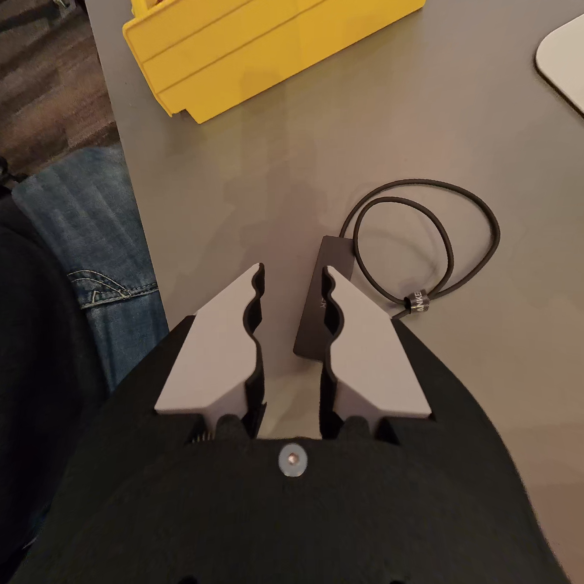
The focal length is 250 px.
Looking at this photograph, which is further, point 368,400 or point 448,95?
point 448,95

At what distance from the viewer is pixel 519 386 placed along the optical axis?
178mm

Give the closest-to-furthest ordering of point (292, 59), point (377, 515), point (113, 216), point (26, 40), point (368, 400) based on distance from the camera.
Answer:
point (377, 515) < point (368, 400) < point (292, 59) < point (113, 216) < point (26, 40)

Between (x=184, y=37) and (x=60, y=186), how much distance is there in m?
0.244

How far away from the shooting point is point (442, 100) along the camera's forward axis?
0.752ft

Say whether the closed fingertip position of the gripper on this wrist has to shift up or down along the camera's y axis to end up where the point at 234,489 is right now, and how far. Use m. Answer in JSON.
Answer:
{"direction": "down", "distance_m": 0.052}

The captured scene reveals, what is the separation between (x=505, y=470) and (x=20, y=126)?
2.496 m

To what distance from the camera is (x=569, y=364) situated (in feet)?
0.571

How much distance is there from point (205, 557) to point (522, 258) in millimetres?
257

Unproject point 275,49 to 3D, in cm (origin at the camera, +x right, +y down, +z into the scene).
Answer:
(-1.6, -23.6, 23.8)

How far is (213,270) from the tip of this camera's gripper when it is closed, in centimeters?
12.7

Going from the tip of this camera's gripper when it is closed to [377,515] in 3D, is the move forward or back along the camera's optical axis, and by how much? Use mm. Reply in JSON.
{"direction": "back", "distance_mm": 110}

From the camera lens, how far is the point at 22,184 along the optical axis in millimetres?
313

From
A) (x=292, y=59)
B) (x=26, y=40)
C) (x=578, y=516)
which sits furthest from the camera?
(x=26, y=40)

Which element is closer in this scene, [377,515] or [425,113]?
[377,515]

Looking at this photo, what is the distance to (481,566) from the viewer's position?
38 mm

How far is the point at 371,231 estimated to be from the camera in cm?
22.2

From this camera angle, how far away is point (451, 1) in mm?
245

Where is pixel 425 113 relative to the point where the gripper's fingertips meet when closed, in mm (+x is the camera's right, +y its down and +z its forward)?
(125, -152, 78)

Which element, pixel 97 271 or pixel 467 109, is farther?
pixel 97 271

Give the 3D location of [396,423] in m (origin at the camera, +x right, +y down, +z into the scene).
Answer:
(0.026, 0.032, 0.060)

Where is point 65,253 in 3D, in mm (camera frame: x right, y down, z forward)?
(-265, -45, 287)

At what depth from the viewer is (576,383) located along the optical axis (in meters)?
0.171

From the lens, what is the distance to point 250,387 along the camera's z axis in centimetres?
7.0

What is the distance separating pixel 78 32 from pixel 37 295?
2.379m

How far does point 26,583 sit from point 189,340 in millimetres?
53

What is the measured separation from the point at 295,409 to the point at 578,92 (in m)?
0.352
